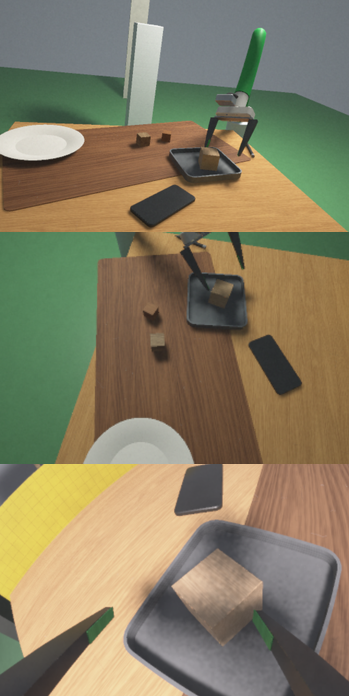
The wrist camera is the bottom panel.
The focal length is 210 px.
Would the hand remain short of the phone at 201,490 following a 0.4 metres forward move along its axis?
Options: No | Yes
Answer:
No
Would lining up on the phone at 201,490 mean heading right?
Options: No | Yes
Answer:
Yes
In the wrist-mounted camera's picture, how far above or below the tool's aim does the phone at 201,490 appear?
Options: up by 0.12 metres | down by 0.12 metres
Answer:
up by 0.12 metres
